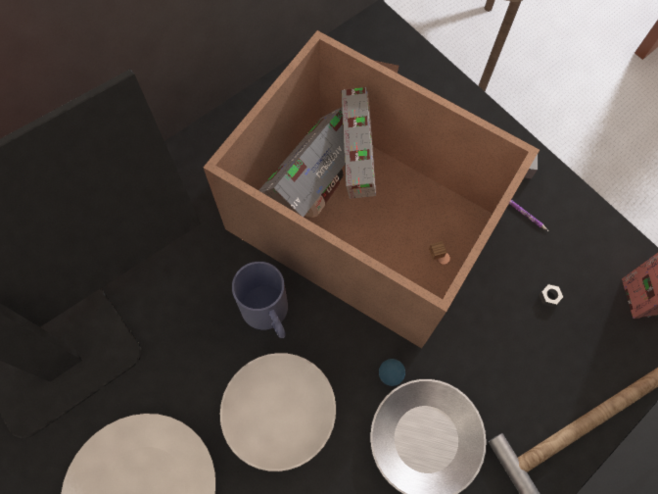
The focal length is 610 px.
<question>Distance of the cube at pixel 437,250 from the lens, in cm?</question>
<answer>about 105.7 cm</answer>
<question>Which one's nearer, the surface at 421,222 or the box at pixel 357,143?</question>
<answer>the box at pixel 357,143</answer>
<question>What depth does the camera see the surface at 474,324 at, in cm?</question>
<answer>about 103.6 cm</answer>
